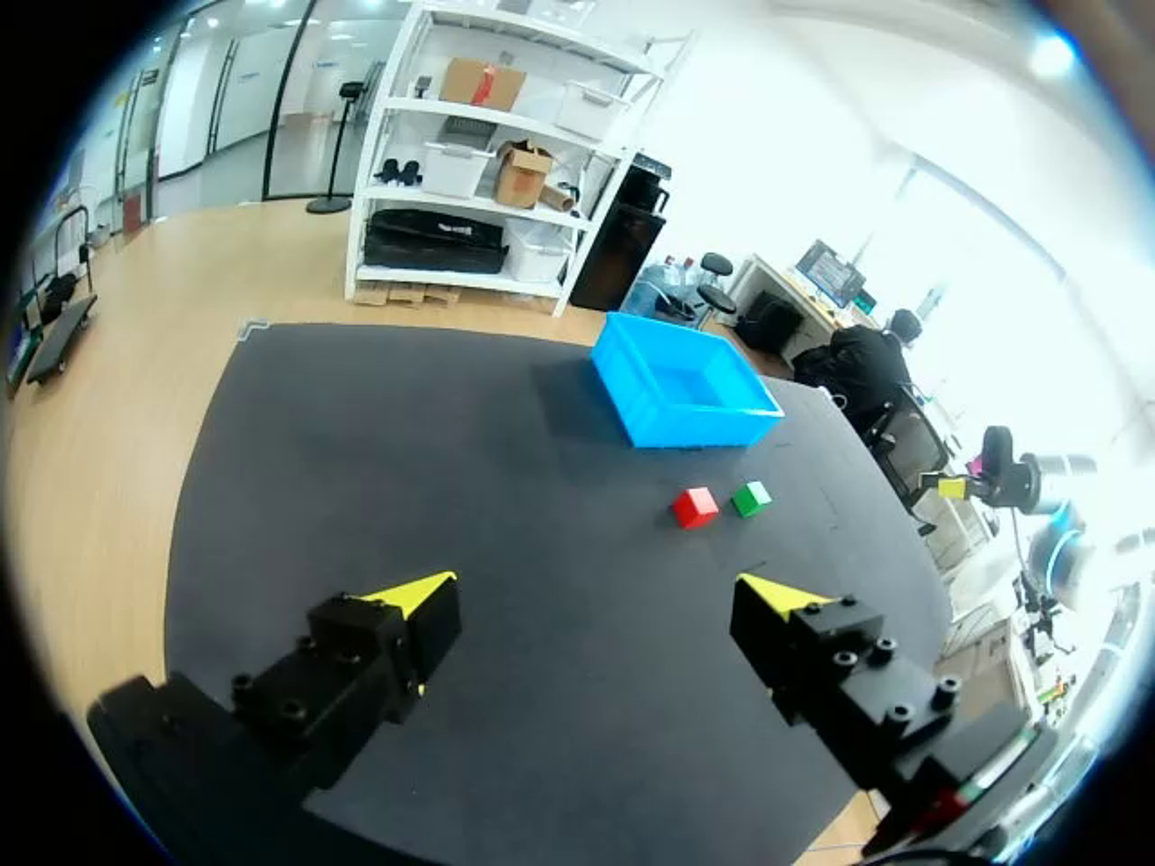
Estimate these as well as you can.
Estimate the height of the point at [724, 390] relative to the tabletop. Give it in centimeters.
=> 1.5cm
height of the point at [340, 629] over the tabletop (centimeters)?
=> 17.3cm
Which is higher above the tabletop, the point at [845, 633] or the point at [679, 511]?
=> The point at [845, 633]
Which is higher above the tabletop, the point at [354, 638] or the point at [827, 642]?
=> The point at [827, 642]
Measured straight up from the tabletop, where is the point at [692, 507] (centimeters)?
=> 1.9cm
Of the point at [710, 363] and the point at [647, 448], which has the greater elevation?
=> The point at [710, 363]
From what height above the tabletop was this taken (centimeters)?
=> 25.9cm
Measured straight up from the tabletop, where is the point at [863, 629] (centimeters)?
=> 22.0cm
